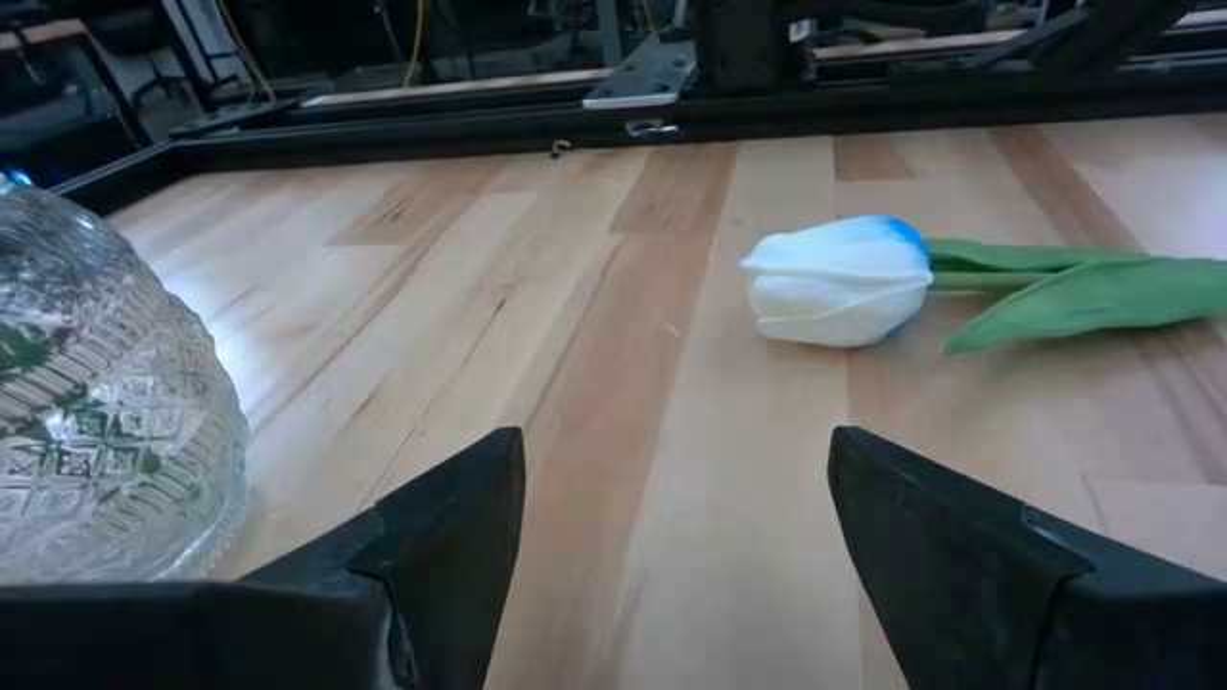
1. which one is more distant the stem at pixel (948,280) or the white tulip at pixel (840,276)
the stem
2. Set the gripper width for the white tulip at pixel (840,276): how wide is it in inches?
roughly 1.7 in
